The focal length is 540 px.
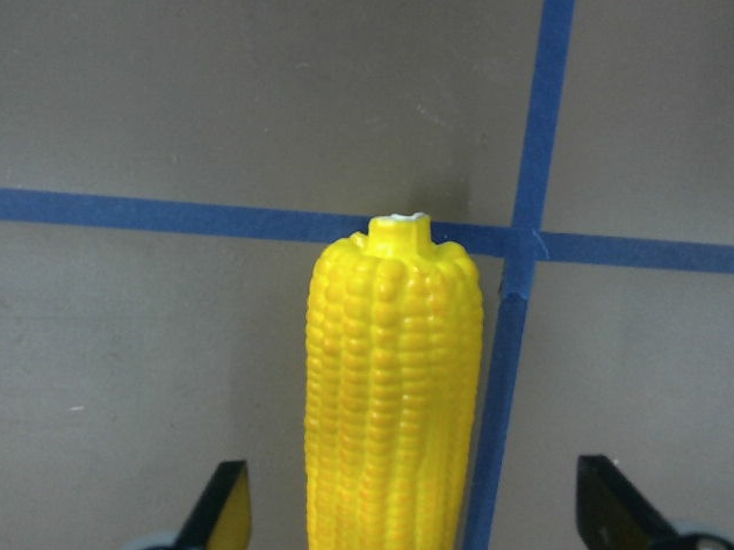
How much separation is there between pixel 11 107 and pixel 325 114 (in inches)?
3.64

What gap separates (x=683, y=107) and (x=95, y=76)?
0.180 meters

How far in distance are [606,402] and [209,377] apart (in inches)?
5.51

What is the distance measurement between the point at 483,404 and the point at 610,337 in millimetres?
50

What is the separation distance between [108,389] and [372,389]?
98 mm

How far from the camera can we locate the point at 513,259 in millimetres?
178

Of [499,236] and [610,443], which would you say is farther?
[610,443]

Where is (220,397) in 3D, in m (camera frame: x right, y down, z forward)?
(-0.050, 0.042, 0.184)

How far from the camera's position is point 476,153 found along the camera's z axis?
0.170 m

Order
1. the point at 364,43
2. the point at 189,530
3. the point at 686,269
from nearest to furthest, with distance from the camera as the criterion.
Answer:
the point at 189,530 → the point at 364,43 → the point at 686,269

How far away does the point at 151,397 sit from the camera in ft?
0.597

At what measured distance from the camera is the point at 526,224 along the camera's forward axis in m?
0.176

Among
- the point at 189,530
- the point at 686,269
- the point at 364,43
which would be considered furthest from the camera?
the point at 686,269

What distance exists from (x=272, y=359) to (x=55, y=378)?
72 millimetres

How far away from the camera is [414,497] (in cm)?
14.6

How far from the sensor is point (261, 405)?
0.185m

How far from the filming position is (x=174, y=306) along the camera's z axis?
0.575 ft

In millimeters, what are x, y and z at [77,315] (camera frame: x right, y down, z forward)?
(-93, 13, 174)

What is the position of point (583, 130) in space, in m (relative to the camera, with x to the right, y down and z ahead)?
(0.068, -0.046, 0.170)

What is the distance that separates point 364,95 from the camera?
164 millimetres

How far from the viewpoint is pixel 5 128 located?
160mm

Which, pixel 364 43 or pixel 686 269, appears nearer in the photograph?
pixel 364 43

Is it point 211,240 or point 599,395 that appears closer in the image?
point 211,240
